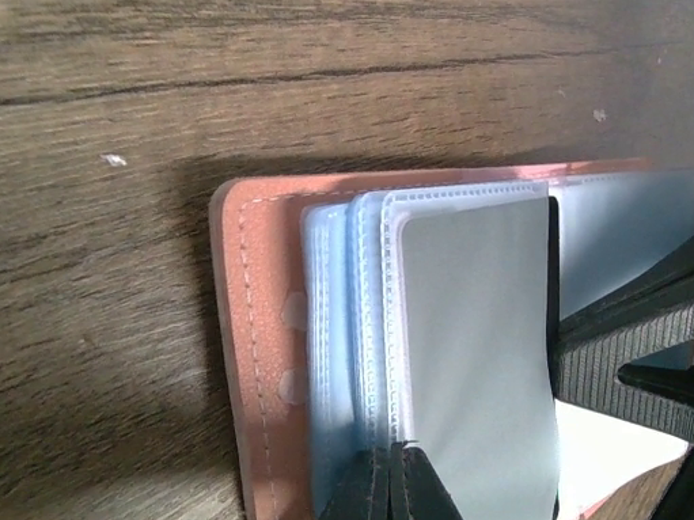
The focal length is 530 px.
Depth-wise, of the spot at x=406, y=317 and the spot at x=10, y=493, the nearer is the spot at x=10, y=493.
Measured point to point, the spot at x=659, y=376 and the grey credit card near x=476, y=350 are 57 mm apart.
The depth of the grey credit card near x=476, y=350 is 108 mm.
